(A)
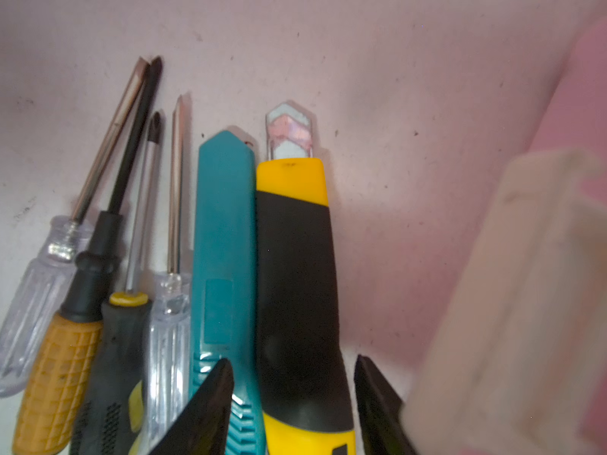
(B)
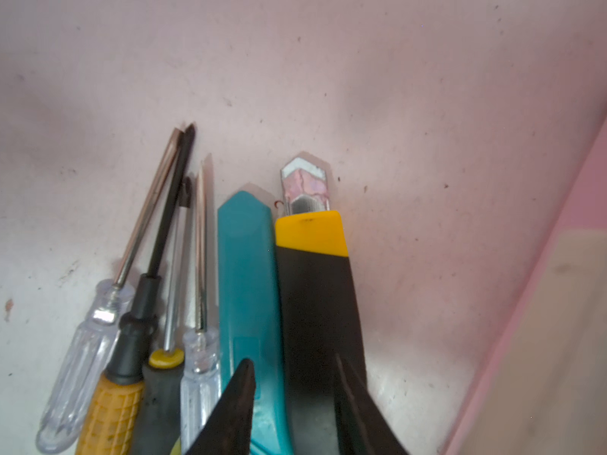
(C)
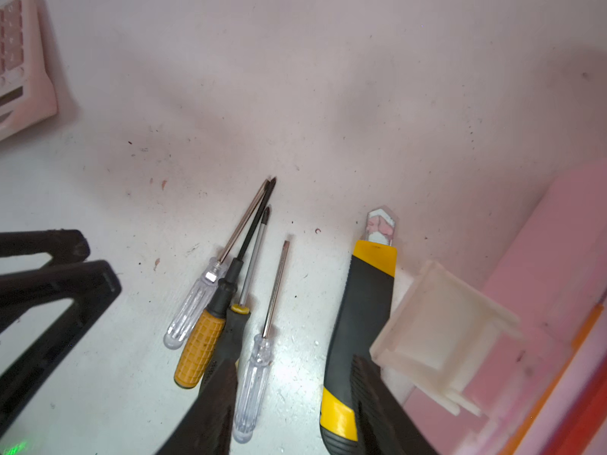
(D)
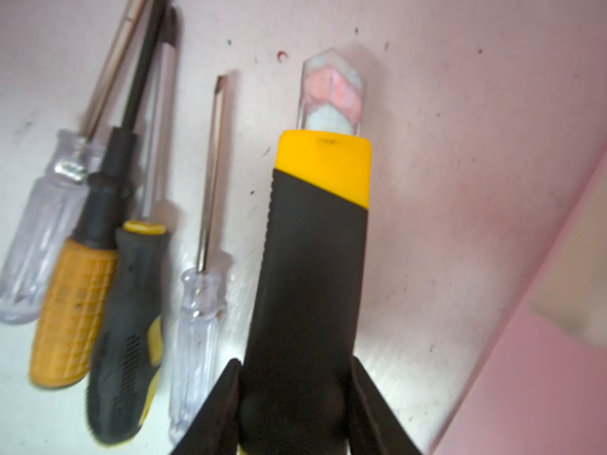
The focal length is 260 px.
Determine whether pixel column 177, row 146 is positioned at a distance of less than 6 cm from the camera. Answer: no
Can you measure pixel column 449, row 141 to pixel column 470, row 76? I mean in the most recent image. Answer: 2.3 cm
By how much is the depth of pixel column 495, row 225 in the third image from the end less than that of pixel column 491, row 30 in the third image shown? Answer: 6.3 cm
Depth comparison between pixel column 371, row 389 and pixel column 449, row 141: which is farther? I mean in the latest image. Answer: pixel column 449, row 141
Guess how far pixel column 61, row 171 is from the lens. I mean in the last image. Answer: 8.9 cm
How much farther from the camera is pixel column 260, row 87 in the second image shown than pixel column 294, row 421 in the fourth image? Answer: 4.1 cm
